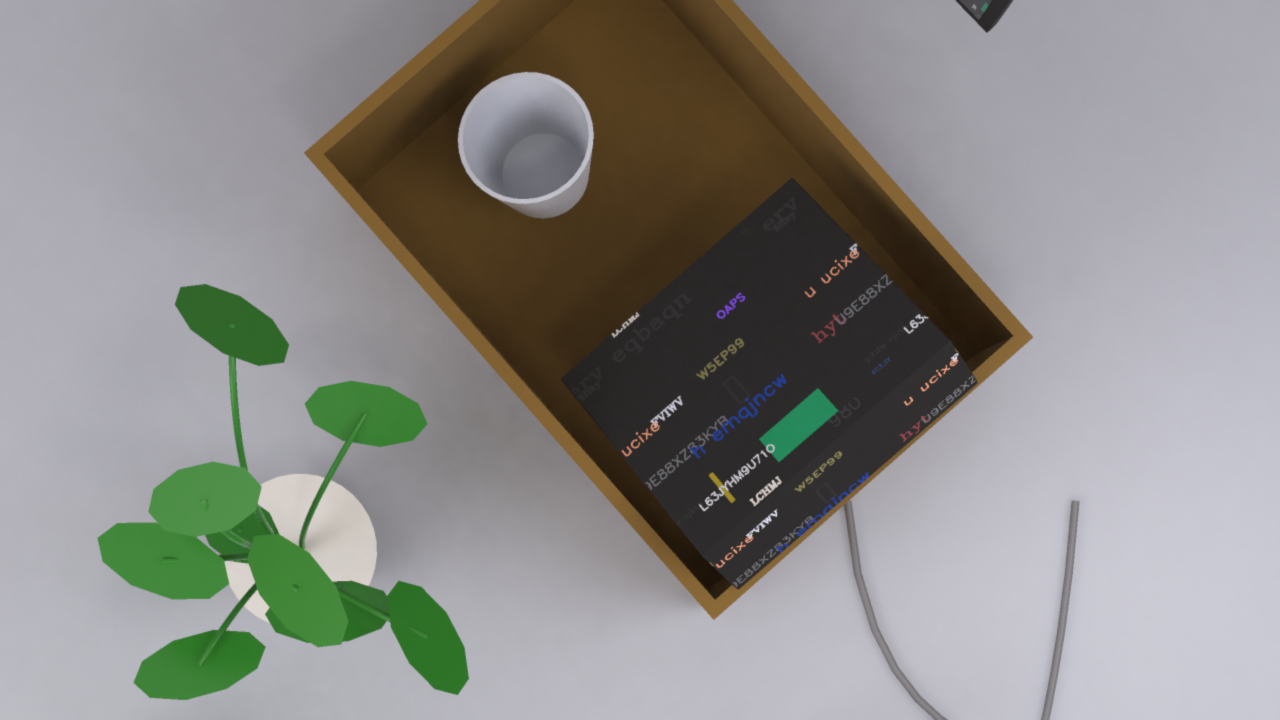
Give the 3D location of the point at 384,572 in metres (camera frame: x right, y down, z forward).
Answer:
(-0.173, 0.144, 1.625)

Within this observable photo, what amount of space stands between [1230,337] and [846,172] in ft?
1.002

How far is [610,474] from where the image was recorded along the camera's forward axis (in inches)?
63.99

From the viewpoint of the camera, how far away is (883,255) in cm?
163.3

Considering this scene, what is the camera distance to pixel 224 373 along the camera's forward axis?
163.4 centimetres

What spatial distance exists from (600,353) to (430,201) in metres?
0.209

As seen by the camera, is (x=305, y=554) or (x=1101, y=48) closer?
(x=305, y=554)

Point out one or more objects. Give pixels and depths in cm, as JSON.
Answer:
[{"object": "cup", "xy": [528, 143], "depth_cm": 159.9}]

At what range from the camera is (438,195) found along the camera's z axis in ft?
5.372

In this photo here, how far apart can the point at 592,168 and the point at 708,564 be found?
11.05 inches

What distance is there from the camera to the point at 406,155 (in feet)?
5.378

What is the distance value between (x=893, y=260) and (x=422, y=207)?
0.323 meters

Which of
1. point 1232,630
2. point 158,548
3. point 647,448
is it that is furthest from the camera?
point 1232,630

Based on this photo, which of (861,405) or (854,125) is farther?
(854,125)

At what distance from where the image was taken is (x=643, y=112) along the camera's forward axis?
1640mm

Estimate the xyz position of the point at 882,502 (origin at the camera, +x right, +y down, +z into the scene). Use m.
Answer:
(0.164, 0.097, 1.626)

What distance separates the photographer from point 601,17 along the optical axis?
1644 millimetres

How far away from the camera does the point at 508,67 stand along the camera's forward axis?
5.389 ft
